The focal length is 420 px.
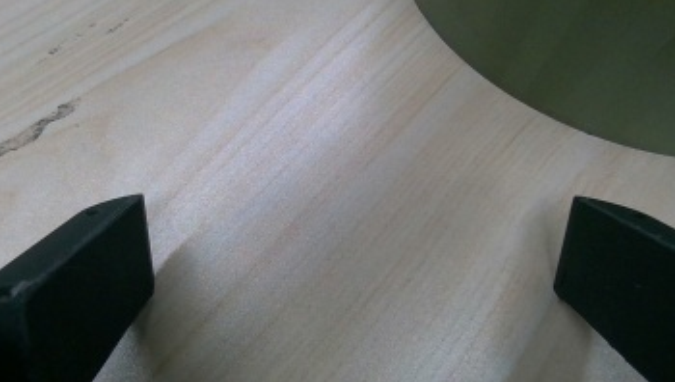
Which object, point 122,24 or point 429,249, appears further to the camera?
point 122,24

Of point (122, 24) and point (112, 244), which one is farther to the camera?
point (122, 24)

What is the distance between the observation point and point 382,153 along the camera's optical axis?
4.48 inches

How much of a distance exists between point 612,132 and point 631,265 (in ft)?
0.19

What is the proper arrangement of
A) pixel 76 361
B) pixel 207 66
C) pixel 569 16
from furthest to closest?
pixel 207 66, pixel 569 16, pixel 76 361

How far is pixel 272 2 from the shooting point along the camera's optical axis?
13.6 cm

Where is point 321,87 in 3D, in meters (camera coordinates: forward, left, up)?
(0.122, 0.005, 0.030)

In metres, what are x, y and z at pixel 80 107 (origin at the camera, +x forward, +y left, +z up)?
(0.115, 0.074, 0.024)

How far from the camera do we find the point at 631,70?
0.327ft

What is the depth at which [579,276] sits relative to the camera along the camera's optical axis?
8.4 centimetres

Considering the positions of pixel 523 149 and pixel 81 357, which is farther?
pixel 523 149

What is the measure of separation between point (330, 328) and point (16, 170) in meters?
0.09

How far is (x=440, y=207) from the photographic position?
4.25 inches

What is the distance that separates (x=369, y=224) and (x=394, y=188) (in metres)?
0.01

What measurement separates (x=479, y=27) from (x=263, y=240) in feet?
0.27

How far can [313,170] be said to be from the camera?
11.0cm

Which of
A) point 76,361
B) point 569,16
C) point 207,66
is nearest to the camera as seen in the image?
point 76,361

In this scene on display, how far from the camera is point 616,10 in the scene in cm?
9.0

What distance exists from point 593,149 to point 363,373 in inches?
3.40

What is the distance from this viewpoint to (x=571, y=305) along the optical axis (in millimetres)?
96

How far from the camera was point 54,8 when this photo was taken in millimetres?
131

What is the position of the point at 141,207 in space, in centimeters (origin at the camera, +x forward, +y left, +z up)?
(7.9, 3.8, -0.3)
